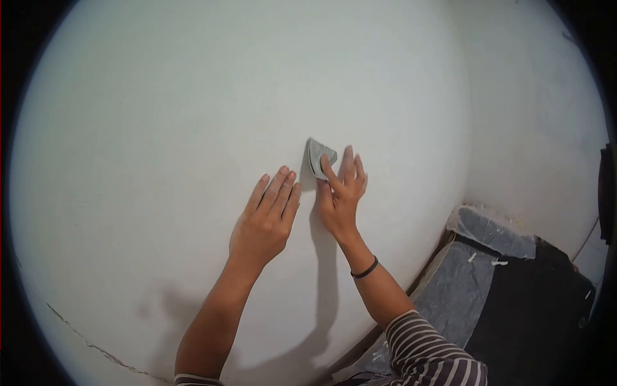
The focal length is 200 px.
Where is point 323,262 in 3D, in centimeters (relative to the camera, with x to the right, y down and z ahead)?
(2.5, 15.8, 43.6)

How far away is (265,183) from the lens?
0.285 m

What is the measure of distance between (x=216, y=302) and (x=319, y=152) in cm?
29.1

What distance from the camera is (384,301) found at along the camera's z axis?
0.320m

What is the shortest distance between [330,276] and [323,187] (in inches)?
10.04

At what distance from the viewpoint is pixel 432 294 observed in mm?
821

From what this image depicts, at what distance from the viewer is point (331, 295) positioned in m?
0.508

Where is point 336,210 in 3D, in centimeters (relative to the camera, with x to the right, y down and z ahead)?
(4.1, 3.0, 34.0)

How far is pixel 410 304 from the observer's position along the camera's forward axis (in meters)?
0.318

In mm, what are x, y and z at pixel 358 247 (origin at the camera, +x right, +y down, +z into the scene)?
(85, 99, 350)

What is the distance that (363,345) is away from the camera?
107.2 cm

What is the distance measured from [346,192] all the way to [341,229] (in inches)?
2.57

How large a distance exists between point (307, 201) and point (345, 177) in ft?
0.274

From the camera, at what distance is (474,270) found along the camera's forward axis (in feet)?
2.554

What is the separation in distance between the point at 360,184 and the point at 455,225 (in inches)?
43.37

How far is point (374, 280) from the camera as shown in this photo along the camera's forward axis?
1.099 ft

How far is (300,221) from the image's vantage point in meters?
0.367
